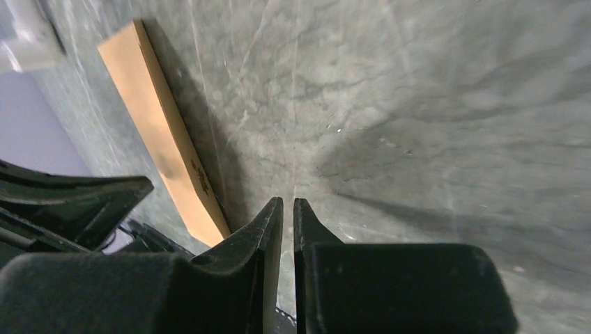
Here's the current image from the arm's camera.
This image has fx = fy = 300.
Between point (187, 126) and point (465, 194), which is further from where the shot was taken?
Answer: Point (187, 126)
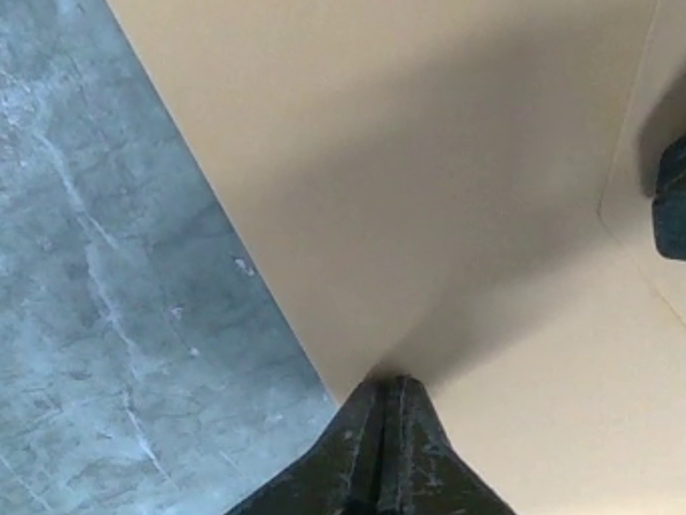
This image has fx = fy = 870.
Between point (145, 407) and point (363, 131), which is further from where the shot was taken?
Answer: Point (145, 407)
